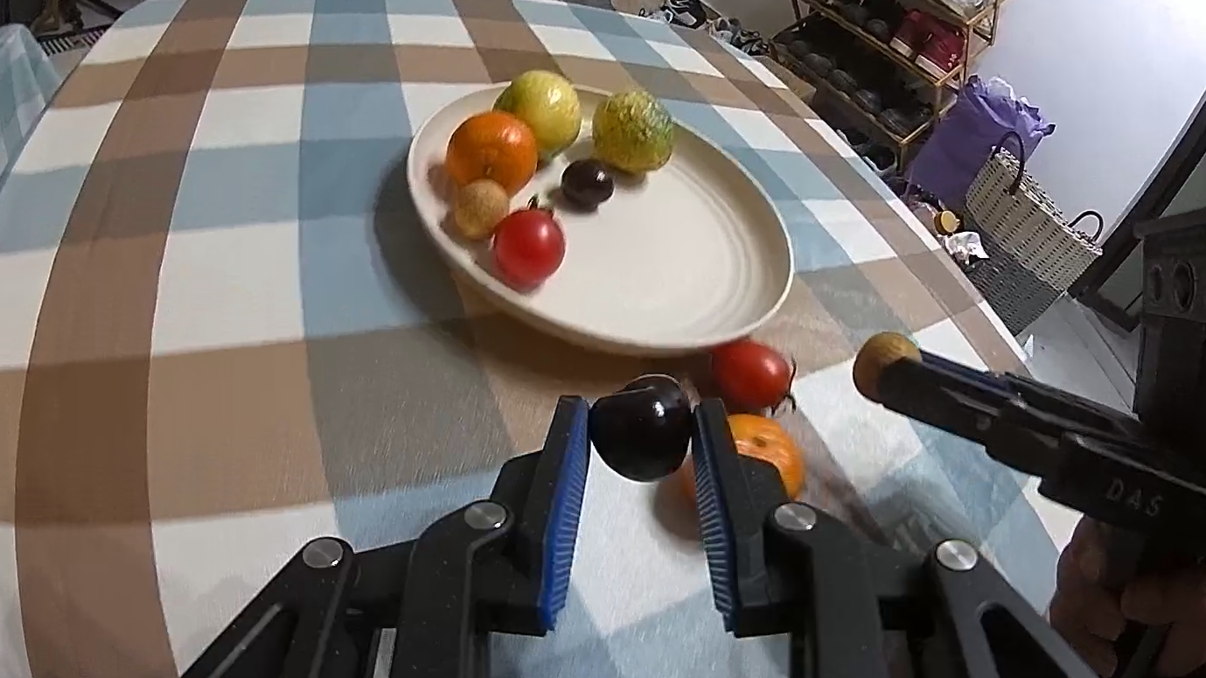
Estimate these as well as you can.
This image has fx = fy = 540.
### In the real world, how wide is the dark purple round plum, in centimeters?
2.4 centimetres

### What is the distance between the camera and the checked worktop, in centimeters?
18.7 centimetres

